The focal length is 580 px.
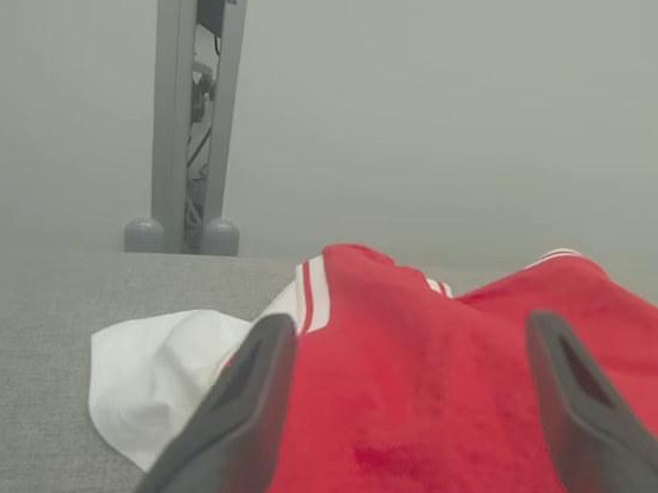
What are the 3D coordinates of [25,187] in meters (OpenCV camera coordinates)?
(-0.292, -0.056, 0.618)

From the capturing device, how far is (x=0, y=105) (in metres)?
0.576

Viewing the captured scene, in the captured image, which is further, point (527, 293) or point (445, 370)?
point (527, 293)

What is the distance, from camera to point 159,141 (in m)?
0.622

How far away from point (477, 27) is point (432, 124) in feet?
0.372

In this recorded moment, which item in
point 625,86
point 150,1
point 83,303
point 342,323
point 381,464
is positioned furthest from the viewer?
point 625,86

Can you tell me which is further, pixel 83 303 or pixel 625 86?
pixel 625 86

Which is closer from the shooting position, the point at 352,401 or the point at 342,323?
the point at 352,401

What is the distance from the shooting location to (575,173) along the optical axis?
0.734 m

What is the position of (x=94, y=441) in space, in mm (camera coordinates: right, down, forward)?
(-89, 75, 231)

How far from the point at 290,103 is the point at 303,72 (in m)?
0.035

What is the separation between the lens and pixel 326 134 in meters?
0.657

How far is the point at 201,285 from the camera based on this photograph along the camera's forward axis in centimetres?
35.1

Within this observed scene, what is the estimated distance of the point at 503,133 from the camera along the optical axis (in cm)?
68.7

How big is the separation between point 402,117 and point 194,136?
0.223 metres

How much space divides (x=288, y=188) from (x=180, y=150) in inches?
4.75

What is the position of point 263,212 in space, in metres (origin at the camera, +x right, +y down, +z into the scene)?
(-0.073, -0.039, 0.695)

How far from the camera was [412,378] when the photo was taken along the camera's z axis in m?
0.191

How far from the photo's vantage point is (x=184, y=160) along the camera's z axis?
641 millimetres

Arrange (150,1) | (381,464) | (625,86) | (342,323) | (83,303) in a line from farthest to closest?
(625,86)
(150,1)
(83,303)
(342,323)
(381,464)

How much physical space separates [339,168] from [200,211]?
0.535 feet

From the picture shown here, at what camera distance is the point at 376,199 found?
2.323 feet
